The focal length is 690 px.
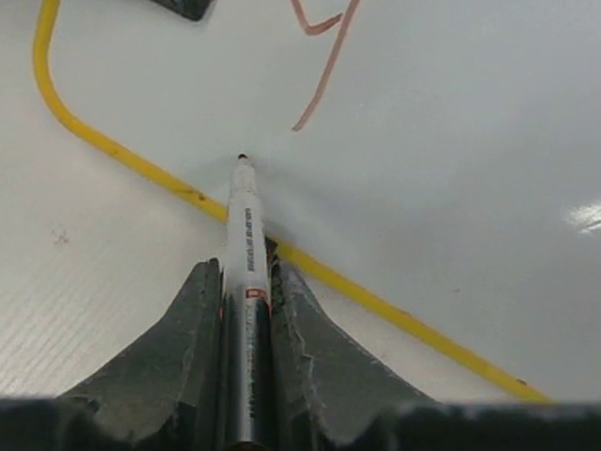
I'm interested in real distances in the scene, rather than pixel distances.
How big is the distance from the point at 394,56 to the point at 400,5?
14mm

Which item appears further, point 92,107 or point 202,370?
point 92,107

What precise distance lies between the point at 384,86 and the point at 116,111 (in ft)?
0.30

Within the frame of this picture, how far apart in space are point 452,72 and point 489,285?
66 millimetres

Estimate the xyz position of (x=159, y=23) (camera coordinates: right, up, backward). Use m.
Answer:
(-0.044, 0.064, -0.211)

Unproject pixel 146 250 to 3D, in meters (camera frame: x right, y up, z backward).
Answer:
(-0.058, -0.009, -0.254)

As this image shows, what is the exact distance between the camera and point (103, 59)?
0.22 metres

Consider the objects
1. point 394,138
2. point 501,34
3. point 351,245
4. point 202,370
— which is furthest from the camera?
point 351,245

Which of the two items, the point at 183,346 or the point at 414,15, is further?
the point at 414,15

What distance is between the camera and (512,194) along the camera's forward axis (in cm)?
19.9

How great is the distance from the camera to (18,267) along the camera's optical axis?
247mm

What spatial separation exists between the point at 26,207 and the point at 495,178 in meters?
0.17

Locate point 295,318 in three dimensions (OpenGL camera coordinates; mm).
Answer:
(-1, -14, -108)

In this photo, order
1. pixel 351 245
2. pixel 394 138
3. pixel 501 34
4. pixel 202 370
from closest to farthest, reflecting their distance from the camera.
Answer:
pixel 202 370 → pixel 501 34 → pixel 394 138 → pixel 351 245

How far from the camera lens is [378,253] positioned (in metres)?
0.22

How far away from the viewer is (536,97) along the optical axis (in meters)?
0.18

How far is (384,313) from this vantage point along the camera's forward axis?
231 millimetres

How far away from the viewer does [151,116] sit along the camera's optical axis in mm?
227

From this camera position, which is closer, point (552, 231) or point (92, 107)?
point (552, 231)

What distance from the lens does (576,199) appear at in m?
0.19

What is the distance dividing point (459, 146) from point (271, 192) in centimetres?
6.2

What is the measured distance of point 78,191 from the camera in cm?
25.9

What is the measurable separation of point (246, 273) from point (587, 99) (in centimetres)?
10.5
